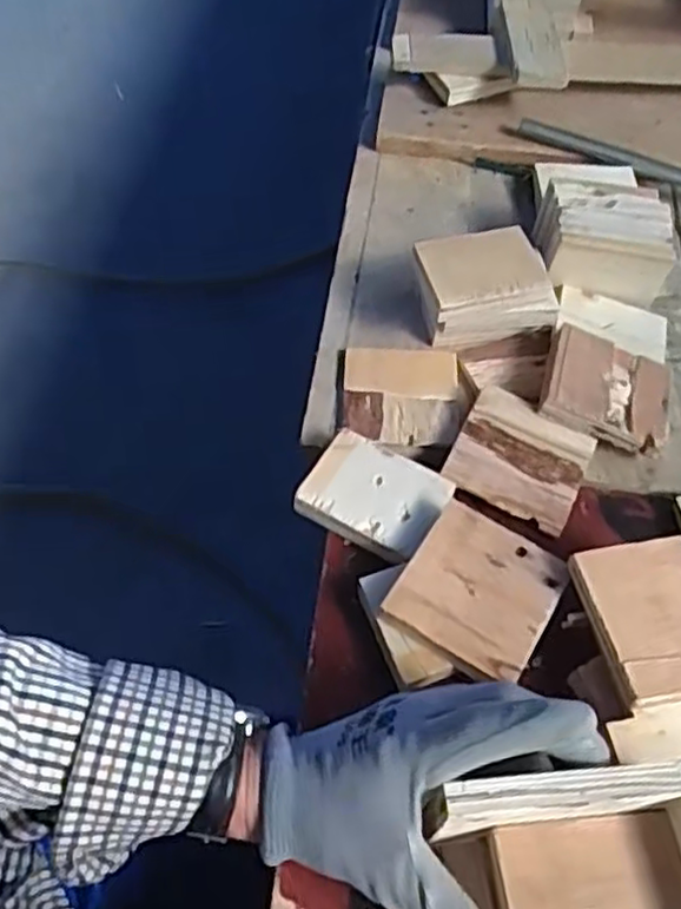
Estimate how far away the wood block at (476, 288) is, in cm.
63.4
